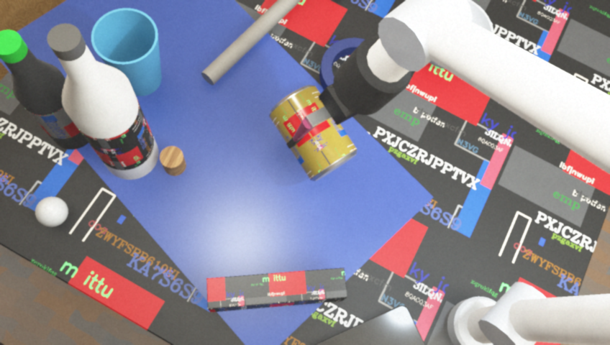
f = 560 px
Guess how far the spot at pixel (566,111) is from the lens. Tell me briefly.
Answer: Maybe 39.1 cm.
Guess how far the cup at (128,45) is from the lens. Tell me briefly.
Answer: 80.7 cm or so.
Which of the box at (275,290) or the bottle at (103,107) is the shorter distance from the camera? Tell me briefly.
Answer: The bottle sits closer.
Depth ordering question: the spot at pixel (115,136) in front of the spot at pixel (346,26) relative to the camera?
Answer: Yes.
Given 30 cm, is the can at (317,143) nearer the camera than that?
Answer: No.
